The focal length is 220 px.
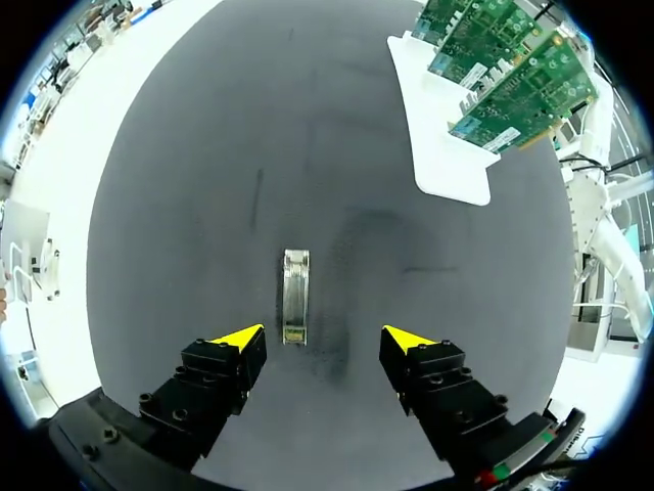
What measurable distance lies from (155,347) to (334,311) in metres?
0.141

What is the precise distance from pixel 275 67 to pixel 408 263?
0.213 m

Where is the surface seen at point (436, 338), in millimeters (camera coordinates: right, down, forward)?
(82, 67, 139)

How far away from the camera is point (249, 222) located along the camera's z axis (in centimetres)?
13.1

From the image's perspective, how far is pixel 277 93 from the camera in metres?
0.143

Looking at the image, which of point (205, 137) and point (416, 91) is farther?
point (416, 91)

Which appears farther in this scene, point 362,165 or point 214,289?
point 362,165

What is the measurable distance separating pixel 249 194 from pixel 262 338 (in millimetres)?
90

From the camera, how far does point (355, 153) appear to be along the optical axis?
0.145 m

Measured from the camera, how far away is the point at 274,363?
12.3cm

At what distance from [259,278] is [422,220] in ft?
0.393

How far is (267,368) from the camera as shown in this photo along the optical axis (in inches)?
4.81

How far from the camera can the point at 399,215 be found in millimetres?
144

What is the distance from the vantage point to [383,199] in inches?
5.65

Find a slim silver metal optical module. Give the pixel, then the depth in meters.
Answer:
(295, 298), 0.127 meters

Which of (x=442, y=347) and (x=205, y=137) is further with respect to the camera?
(x=205, y=137)

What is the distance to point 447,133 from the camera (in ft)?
0.377

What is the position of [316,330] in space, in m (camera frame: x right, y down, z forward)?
(-0.008, 0.052, 0.129)
